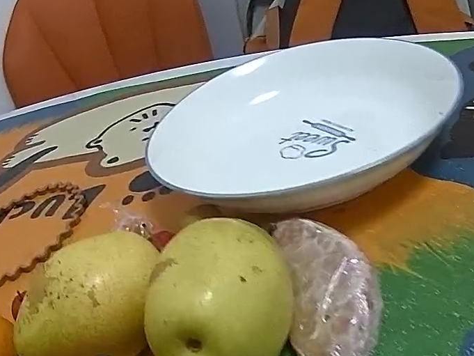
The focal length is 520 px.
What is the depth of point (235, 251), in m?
0.20
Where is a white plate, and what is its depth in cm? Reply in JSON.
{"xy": [303, 127], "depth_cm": 36.4}
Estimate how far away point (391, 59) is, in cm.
35.8
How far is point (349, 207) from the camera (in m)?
0.29
